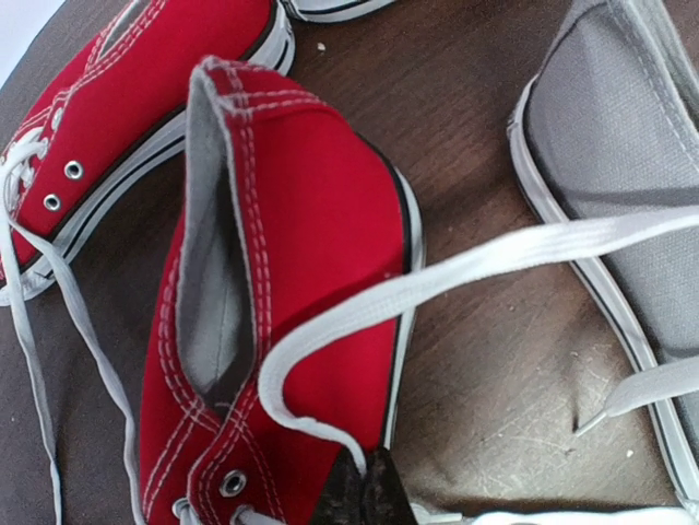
distance camera the spot at 233,261
About 7.5cm
I'd like the distance from the camera to the grey shoe at pixel 634,143.
About 6.8cm
Estimate the camera's range to the spot at 522,34.
About 12.6cm
Distance from camera to the spot at 377,131: does it exceed 7cm? Return a boolean.
True
What's the spatial distance between the grey shoe at pixel 634,143 and the spot at 305,363?
About 9.4cm
Which is the more faraway one, the spot at 305,363 or the spot at 485,194?
The spot at 485,194
What's the z-distance of the spot at 538,447 from the camera?
About 11.3cm
i need the depth for the spot at 206,25
About 9.8cm
